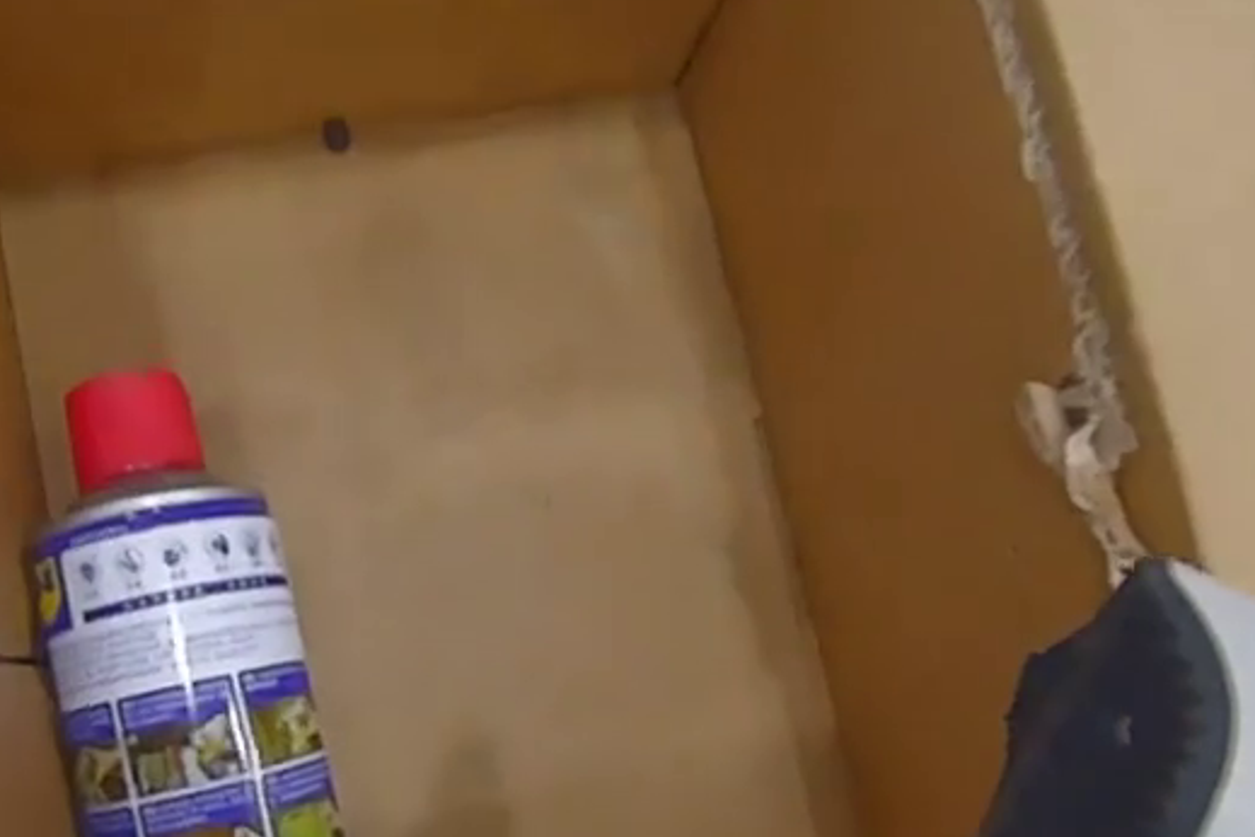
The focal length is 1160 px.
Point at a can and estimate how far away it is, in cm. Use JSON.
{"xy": [204, 789], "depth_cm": 27.3}
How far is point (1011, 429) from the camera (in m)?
0.243
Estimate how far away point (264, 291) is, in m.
0.350
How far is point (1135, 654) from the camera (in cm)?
8.9
